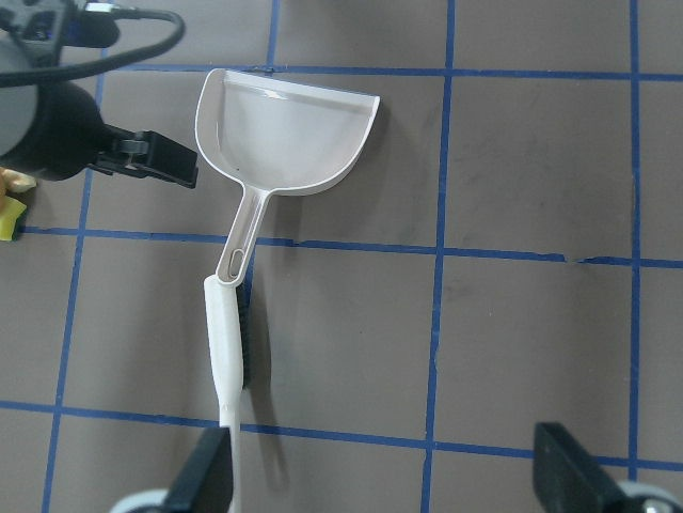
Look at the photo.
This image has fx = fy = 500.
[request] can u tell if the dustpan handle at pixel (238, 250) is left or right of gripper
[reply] left
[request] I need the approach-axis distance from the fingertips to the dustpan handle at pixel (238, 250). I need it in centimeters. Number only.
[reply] 42
